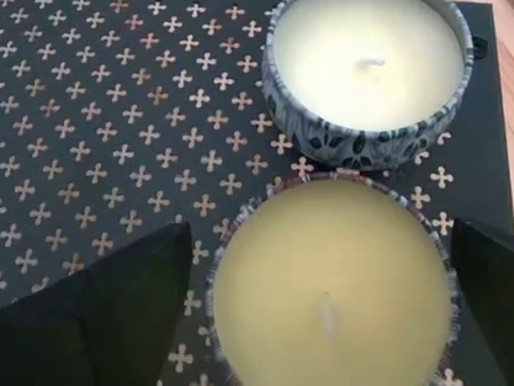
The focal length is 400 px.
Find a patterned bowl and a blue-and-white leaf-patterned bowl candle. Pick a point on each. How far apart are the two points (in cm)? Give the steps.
Patterned bowl: at (342, 146), depth ~ 11.0 cm
Blue-and-white leaf-patterned bowl candle: at (366, 67), depth ~ 11.4 cm
Offset across the image ~ 2.4 cm
Depth offset = 11.4 - 11.0 = 0.4 cm
Total distance = sqrt(offset across the image**2 + depth offset**2) = sqrt(2.4**2 + 0.4**2) = 2.4 cm
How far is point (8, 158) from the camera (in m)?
0.144
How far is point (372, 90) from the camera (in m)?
0.111
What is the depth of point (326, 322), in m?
0.094
